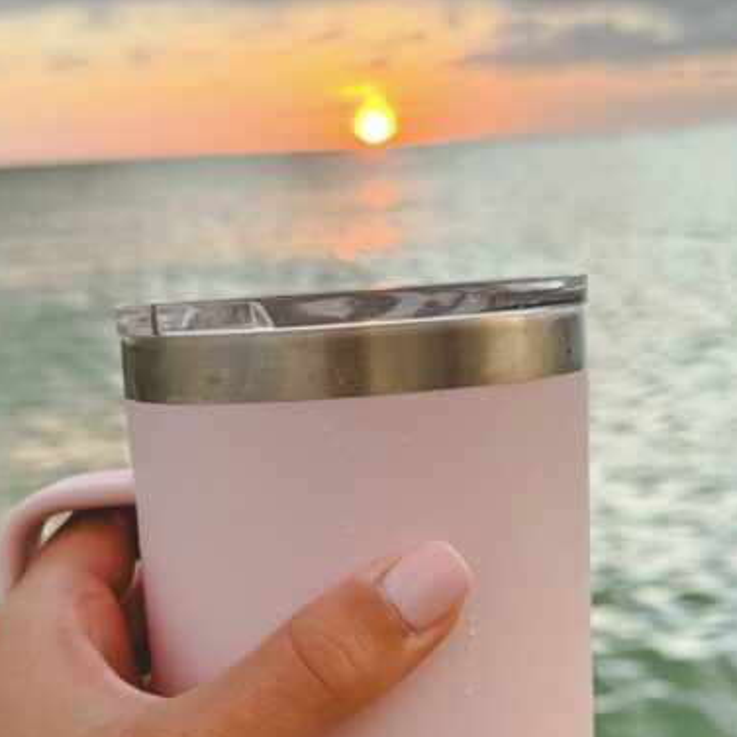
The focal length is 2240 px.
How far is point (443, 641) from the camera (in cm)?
41.7
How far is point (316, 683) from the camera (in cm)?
40.1
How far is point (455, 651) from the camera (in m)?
0.42
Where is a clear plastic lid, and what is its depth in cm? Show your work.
Location: (347, 308)
Opposite edges: (118, 324), (585, 293)
Apparent size = √((585 − 118)² + (324 − 293)²) = 468 px
Actual size ≈ 8.7 cm
Depth = focal length × actual size / apparent size = 2240 × 8.7 / 468 = 41.6 cm
